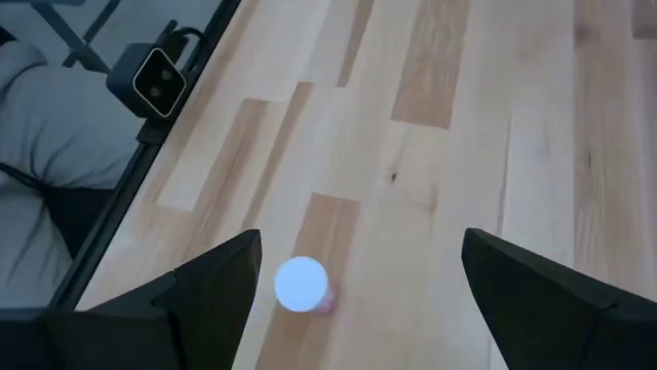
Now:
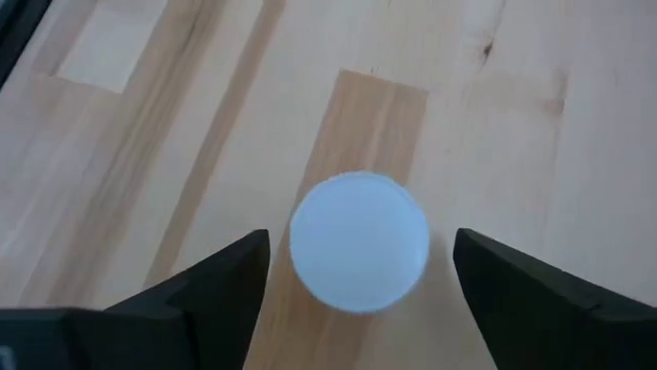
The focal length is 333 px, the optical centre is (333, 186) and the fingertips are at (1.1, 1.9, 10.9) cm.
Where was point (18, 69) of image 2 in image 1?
[136, 199]
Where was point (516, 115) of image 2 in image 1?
[409, 214]
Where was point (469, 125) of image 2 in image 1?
[383, 222]
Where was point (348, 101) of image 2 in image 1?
[316, 211]
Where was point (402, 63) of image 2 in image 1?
[346, 187]
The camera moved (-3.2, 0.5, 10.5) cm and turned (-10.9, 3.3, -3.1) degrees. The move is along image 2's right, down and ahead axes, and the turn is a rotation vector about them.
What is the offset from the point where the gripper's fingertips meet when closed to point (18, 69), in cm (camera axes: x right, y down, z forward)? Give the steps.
In image 1: (136, 199)
Lens distortion: small
With the camera's turn undone = (136, 199) rotated by (10.9, -3.3, 3.1) degrees = (107, 123)
Parallax in x = 107 − 18 = 89 px
Pixels from centre = 107 − 333 = -226 px
Depth = (focal length × move right − pixels from centre × move ahead) / parallax = (333 × (-3.2) − (-226) × 10.5) / 89 = (-1065.6 − (-2373)) / 89 = 1307.4 / 89 = 14.7 cm
Right of the camera = (x − centre x) × depth / focal length = (18 − 333) × 14.7 / 333 = -13.9 cm
Down from the camera = (y − centre y) × depth / focal length = (69 − 186) × 14.7 / 333 = -5.2 cm
From the fingertips = (right, down, depth) − fingertips = (-13.9, -5.2, 14.7) − (1.1, 1.9, 10.9) = (-15.0, -7.1, 3.8) cm
Is that point where the fingertips would close? no
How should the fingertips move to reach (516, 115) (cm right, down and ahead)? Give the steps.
In image 1: (409, 214)
Lens distortion: small
With the camera's turn undone = (409, 214) rotated by (10.9, -3.3, 3.1) degrees = (389, 154)
Parallax in x = 389 − 516 = -127 px
Pixels from centre = 389 − 333 = 56 px
Depth = (focal length × move right − pixels from centre × move ahead) / parallax = (333 × (-3.2) − 56 × 10.5) / (-127) = (-1065.6 − 588) / (-127) = -1653.6 / (-127) = 13.0 cm
Right of the camera = (x − centre x) × depth / focal length = (516 − 333) × 13.0 / 333 = 7.1 cm
Down from the camera = (y − centre y) × depth / focal length = (115 − 186) × 13.0 / 333 = -2.8 cm
From the fingertips = (right, down, depth) − fingertips = (7.1, -2.8, 13.0) − (1.1, 1.9, 10.9) = (6.0, -4.7, 2.1) cm
Is that point where the fingertips would close? no
